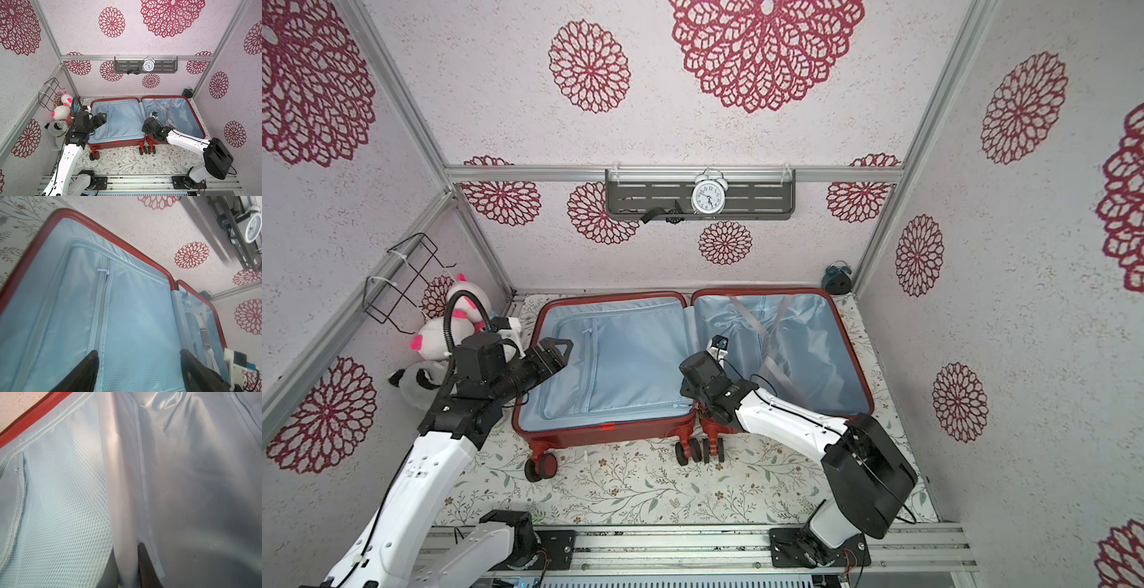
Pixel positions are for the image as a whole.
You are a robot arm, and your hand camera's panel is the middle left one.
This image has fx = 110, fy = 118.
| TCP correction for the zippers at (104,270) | Left 8.3 cm, up 2.1 cm. |
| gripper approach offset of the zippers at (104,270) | 16.9 cm. |
